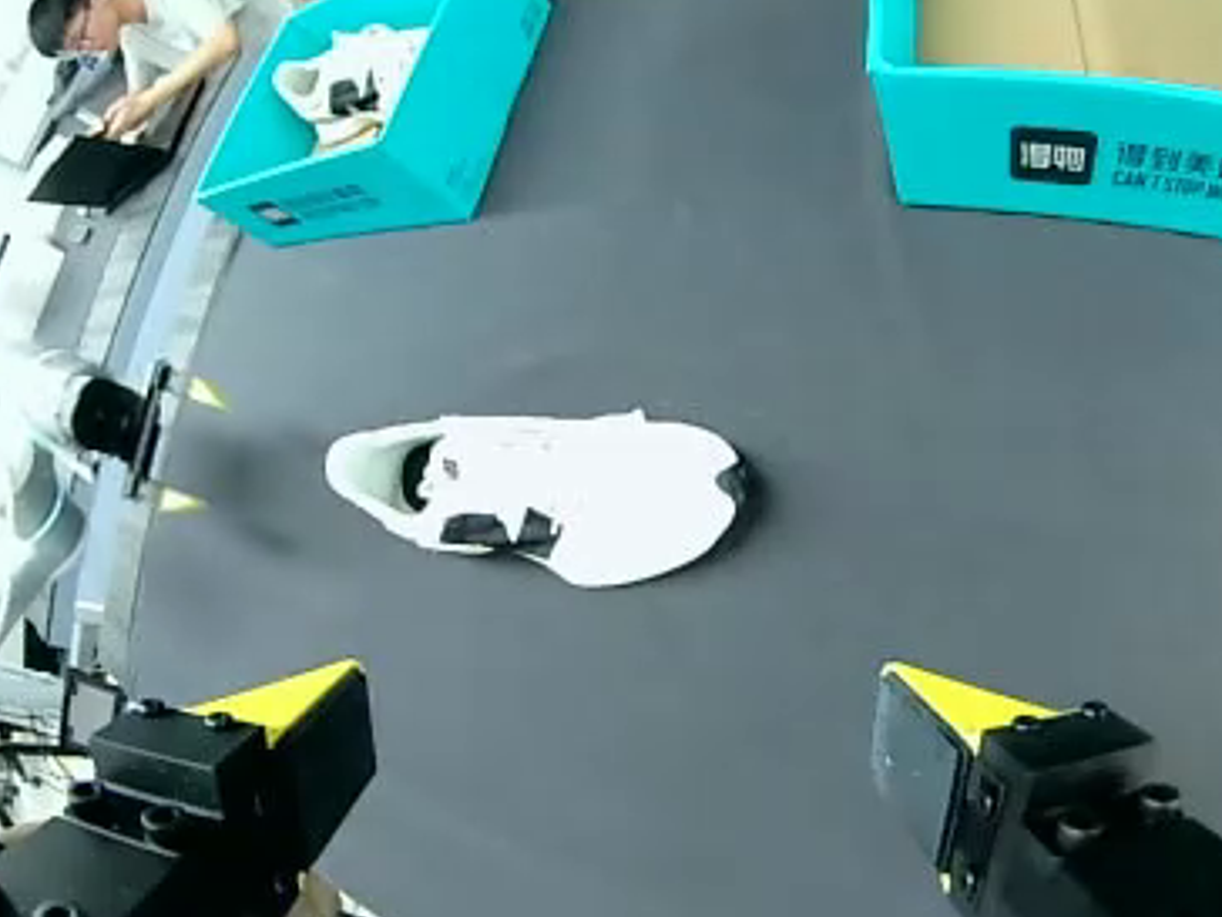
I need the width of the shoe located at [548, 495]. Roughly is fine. approx. 11 centimetres
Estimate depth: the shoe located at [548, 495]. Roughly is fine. approx. 48 centimetres
